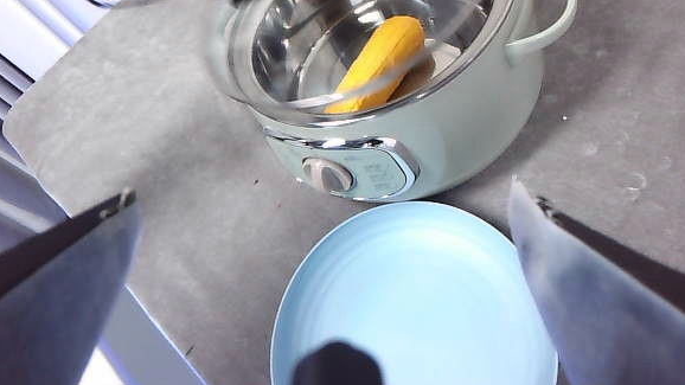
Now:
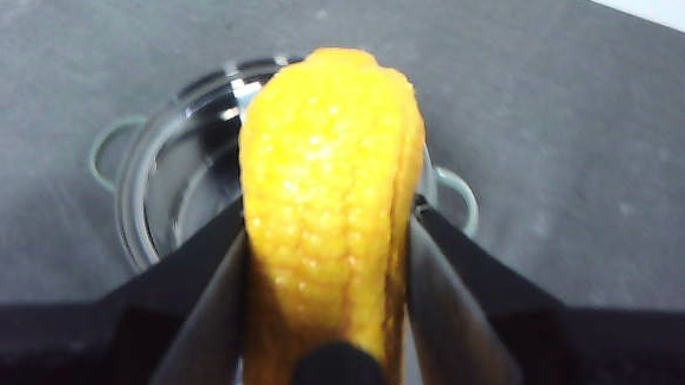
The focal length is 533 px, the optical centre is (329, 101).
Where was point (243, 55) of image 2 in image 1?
out of view
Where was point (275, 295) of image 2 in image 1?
moved
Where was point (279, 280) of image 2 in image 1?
moved
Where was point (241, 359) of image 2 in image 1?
moved
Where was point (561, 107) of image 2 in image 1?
out of view
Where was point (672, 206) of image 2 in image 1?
out of view
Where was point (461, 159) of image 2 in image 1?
out of view
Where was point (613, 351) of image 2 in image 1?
on the gripper
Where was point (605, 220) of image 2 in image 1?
out of view
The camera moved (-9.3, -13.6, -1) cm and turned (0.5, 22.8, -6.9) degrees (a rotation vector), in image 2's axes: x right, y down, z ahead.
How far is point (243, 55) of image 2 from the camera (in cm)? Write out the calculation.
Same point in image 1: out of view, so can't triangulate
Depth by eye ≈ 66.9 cm
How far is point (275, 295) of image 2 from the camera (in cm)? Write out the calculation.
Same point in image 1: it moved, so can't triangulate
Depth by eye ≈ 10.3 cm
